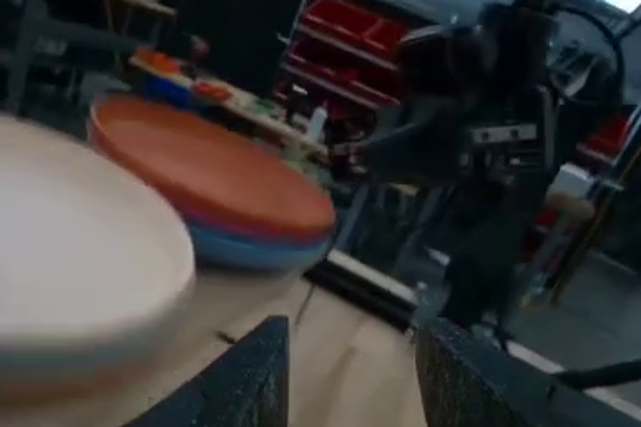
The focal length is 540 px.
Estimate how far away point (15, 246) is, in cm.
22.8
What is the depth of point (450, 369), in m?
0.09
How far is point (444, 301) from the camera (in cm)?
84.9
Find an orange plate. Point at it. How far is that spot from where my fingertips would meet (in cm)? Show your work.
Where the fingertips would meet: pixel (361, 343), depth ≈ 11.0 cm
Orange plate: pixel (135, 125), depth ≈ 42.5 cm
Ahead = object depth − fingertip depth = 42.5 − 11.0 = 31.5 cm
Right of the fingertips ≈ -15.0 cm
Down from the fingertips ≈ -11.7 cm
Straight-line distance = √(ahead² + right² + down²) = √(31.5² + (-15.0)² + (-11.7)²) = 36.8 cm
